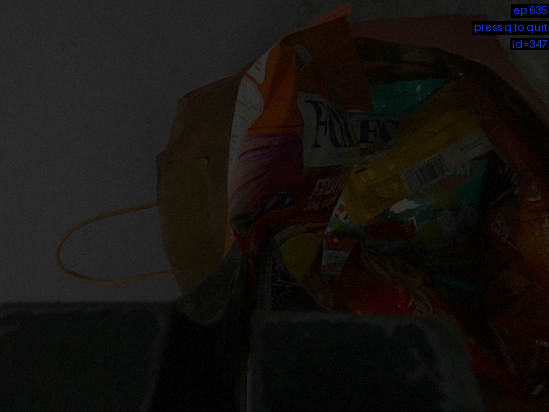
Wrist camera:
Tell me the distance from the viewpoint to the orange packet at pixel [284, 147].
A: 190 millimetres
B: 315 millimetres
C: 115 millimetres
C
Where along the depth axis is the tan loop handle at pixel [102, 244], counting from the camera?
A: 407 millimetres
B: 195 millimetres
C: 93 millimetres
A
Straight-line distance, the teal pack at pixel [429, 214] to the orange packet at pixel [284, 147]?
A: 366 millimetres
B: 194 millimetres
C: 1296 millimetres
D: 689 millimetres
B
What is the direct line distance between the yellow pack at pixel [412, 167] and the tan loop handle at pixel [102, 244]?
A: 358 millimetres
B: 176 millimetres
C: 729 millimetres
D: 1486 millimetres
A
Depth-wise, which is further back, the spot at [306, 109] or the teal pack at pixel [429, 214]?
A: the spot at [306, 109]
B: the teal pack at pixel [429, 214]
B
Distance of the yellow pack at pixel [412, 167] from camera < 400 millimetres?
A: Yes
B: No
A
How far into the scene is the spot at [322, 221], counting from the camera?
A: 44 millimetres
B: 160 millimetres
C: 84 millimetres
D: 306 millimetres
B
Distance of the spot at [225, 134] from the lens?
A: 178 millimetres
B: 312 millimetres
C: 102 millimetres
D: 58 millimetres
B
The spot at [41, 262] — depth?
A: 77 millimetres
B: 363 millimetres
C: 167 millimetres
B
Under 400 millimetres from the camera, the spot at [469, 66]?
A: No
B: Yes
B
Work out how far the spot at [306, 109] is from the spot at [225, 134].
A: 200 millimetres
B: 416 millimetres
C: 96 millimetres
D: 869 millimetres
A
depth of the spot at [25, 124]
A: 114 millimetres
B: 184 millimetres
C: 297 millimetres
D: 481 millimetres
C
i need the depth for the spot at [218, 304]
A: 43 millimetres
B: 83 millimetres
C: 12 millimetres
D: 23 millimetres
B
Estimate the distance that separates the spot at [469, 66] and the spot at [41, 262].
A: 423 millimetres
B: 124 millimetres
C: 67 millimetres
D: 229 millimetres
A
